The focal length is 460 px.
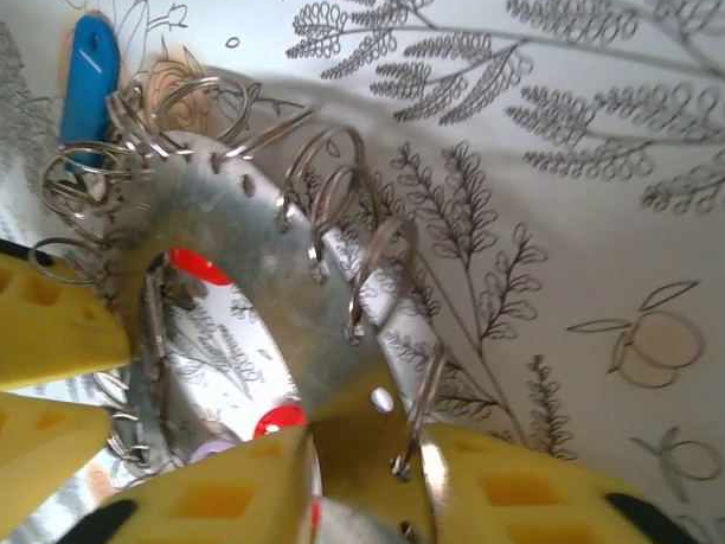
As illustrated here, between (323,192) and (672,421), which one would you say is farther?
(323,192)

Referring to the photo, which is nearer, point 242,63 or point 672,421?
point 672,421

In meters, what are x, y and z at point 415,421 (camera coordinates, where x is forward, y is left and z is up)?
(0.090, -0.010, -0.029)

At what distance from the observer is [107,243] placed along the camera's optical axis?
0.150m

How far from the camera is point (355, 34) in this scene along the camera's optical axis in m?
0.086

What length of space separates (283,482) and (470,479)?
0.090 feet

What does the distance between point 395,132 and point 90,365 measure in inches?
4.84

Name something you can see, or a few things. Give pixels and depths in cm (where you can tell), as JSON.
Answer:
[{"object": "blue tag", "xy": [92, 74], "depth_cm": 13.2}, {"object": "keyring", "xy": [235, 234]}]

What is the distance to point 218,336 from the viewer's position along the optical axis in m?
0.137

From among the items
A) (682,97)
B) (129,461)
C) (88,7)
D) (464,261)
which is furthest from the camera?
(129,461)

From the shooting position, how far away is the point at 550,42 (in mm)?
69

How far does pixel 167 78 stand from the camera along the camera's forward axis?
0.120 m

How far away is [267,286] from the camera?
0.104 m

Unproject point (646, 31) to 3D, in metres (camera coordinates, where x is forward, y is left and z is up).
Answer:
(0.062, -0.039, 0.033)

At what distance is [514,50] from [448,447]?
0.065 m

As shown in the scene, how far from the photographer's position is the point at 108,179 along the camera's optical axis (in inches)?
5.58

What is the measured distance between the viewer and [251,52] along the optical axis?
0.333 ft

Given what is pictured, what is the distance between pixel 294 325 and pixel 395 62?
0.186 ft
